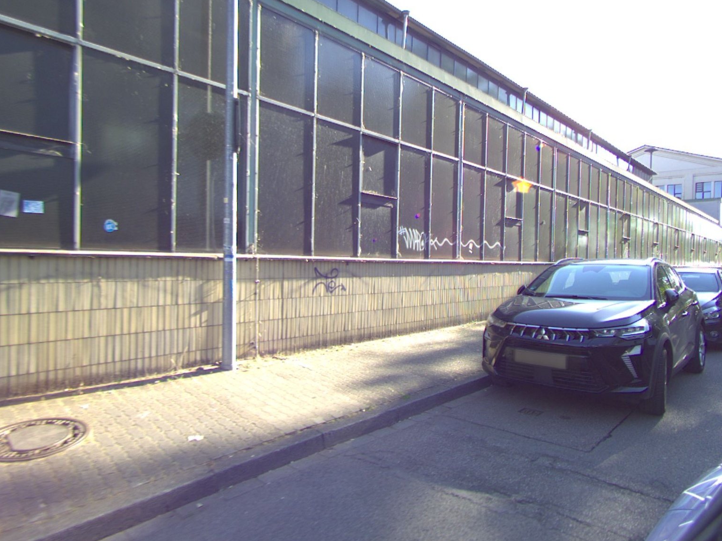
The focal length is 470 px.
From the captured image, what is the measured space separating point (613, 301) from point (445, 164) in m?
4.46

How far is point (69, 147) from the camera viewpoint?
415 cm

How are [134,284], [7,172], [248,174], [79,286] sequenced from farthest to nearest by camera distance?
[248,174] → [134,284] → [79,286] → [7,172]

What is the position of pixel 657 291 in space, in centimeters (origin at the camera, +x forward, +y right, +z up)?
(539, 321, -22)

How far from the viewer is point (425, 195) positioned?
8.50m

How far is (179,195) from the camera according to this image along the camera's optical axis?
5.03 meters

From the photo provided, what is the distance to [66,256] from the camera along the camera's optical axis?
4.08 meters

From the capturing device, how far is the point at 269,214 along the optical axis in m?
5.97

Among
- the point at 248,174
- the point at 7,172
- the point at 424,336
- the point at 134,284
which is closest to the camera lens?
the point at 7,172

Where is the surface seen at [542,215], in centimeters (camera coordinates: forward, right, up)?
(1257, 469, 138)

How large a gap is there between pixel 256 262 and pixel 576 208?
11684mm

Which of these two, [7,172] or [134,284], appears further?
[134,284]

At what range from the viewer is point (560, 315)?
4998 mm

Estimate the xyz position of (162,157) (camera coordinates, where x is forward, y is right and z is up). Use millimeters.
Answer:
(4885, -2140, 1177)

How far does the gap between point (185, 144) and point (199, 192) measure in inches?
20.9

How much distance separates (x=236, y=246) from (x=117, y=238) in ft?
4.04

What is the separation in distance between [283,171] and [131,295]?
2496 millimetres

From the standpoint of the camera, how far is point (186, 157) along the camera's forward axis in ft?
16.5

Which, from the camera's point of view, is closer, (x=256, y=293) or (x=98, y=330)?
(x=98, y=330)

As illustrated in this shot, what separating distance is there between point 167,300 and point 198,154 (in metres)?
1.66

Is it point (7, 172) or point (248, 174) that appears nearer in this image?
point (7, 172)

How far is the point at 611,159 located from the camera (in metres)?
16.7

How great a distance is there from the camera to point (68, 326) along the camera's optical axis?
4142 millimetres
